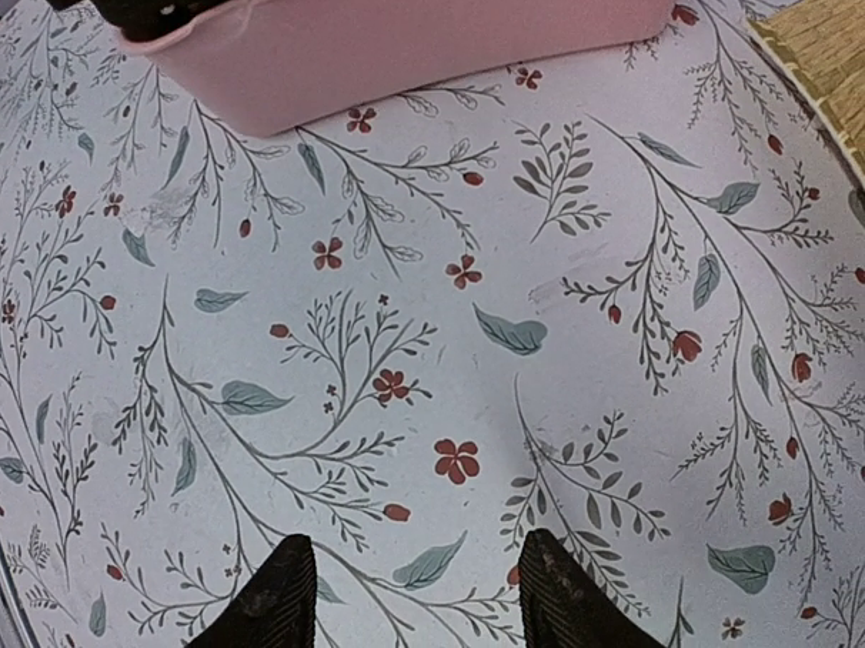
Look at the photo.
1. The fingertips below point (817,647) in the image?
No
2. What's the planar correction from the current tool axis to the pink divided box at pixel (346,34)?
2.3cm to the left; 10.7cm up
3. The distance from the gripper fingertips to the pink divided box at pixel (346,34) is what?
Roughly 15.9cm
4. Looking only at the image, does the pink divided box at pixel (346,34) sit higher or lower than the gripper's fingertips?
Higher
